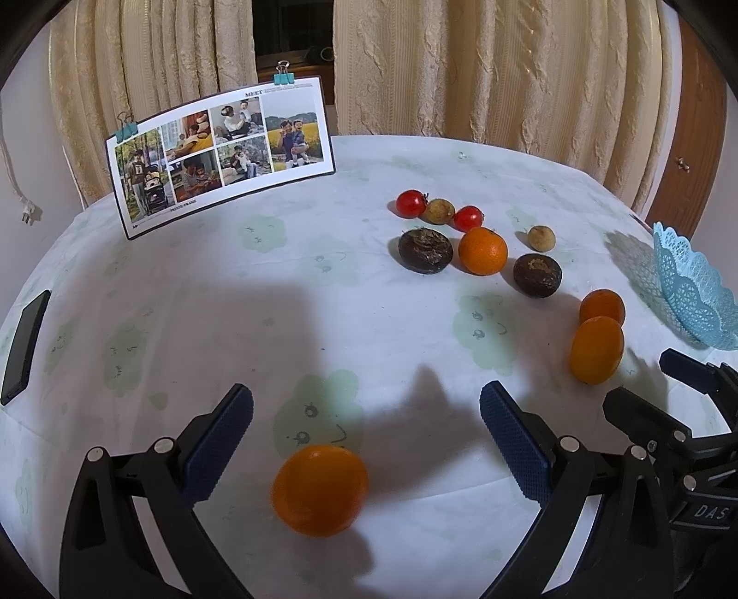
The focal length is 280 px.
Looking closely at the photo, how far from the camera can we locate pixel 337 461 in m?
0.096

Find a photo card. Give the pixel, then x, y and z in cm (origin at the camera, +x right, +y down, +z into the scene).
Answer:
(221, 152), at (-17.6, -18.5, 27.7)

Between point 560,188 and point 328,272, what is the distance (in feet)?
1.399

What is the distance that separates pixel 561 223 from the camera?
0.280 m

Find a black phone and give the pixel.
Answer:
(25,346)

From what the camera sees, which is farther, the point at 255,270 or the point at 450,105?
the point at 450,105

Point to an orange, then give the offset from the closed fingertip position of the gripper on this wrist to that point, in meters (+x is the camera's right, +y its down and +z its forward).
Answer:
(319,490), offset (-0.017, 0.033, -0.044)

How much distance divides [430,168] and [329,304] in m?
0.289

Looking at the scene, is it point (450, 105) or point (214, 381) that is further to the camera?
point (450, 105)

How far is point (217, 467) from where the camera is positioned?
0.071m

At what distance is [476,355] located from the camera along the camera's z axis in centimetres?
16.0

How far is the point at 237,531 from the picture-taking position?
3.50 inches

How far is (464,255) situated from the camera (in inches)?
7.99

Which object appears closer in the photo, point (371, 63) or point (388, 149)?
point (388, 149)

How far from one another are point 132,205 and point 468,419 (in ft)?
1.334

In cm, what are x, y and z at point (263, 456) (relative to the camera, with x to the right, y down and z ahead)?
(-5.0, 7.4, 11.8)

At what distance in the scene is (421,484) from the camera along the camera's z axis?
0.110m

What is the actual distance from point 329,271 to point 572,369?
186 millimetres

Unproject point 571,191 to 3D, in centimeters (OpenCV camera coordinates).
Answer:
(35.4, -19.4, 36.5)

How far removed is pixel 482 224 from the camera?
0.264 m
